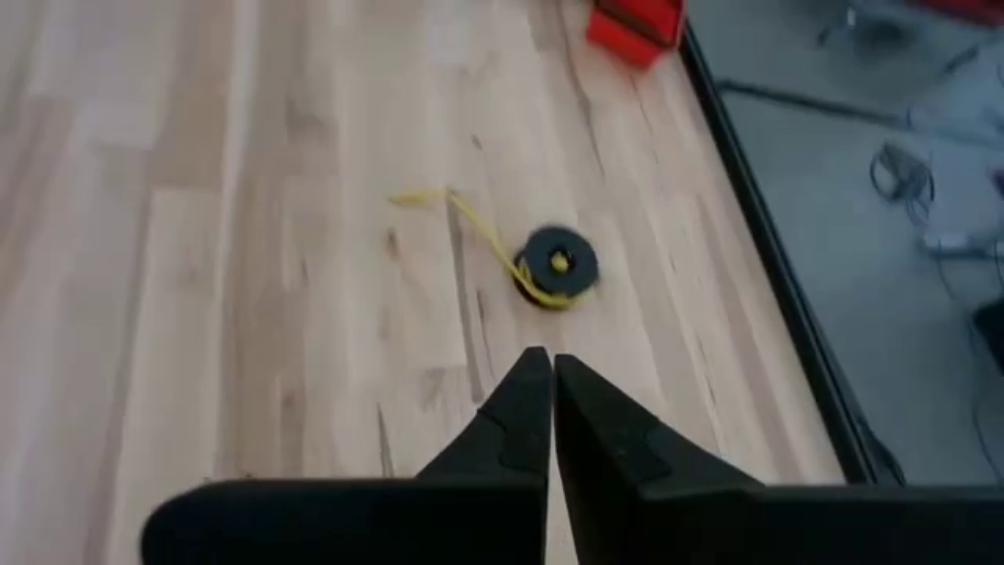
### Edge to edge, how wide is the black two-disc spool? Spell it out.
six centimetres

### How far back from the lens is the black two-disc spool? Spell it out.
forty-two centimetres

